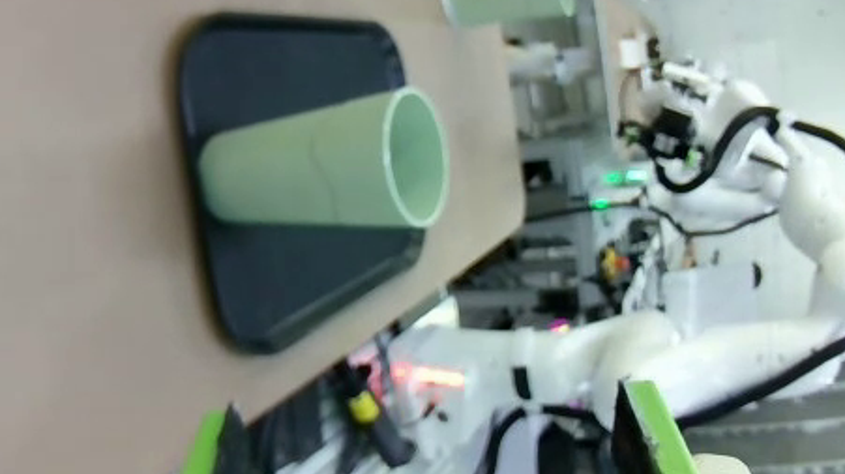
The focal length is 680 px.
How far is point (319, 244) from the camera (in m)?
0.596
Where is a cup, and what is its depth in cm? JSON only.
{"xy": [364, 162], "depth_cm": 38.9}
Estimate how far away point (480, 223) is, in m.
0.938
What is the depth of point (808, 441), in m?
3.990
